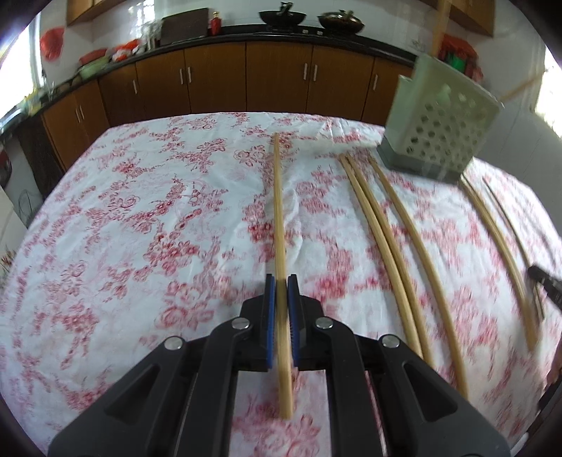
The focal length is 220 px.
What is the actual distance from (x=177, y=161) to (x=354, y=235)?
0.195m

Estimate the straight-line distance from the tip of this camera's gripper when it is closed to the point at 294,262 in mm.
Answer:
21

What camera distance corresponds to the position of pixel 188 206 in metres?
0.170

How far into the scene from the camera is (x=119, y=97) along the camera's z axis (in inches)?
40.51

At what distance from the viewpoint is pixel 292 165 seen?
213mm

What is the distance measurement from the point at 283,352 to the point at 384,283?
0.083 meters

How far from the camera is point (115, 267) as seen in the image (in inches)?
5.05

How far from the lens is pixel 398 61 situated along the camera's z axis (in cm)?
87.8

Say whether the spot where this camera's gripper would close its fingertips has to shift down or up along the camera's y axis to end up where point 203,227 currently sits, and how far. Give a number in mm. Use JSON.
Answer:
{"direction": "up", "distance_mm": 37}

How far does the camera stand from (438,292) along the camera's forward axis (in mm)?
127

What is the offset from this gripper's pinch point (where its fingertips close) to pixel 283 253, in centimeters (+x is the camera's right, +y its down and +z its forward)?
(0.3, -1.9, 1.3)

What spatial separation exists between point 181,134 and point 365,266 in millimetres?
272

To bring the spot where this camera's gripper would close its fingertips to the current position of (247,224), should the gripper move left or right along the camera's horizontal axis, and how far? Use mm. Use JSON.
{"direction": "left", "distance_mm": 24}

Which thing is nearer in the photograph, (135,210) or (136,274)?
(136,274)

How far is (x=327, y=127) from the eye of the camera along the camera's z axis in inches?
11.03

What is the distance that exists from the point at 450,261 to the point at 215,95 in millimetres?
1438

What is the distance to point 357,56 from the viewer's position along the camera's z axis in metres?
0.909

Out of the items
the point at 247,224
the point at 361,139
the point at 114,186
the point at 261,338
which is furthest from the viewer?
the point at 361,139

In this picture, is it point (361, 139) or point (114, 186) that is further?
point (361, 139)

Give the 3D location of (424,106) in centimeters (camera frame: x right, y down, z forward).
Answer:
(14.6, -12.4, 15.5)

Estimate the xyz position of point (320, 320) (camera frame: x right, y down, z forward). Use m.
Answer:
(0.015, 0.034, 0.075)

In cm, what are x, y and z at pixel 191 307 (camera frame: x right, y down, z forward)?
(-5.4, 4.8, 11.9)

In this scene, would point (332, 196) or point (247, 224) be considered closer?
point (247, 224)

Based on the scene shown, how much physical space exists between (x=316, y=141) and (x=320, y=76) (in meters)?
1.148

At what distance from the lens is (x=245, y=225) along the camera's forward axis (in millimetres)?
161

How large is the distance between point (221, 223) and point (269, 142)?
0.128m

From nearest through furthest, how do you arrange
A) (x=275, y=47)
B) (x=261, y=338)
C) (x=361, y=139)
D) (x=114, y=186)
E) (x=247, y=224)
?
(x=261, y=338), (x=247, y=224), (x=114, y=186), (x=361, y=139), (x=275, y=47)
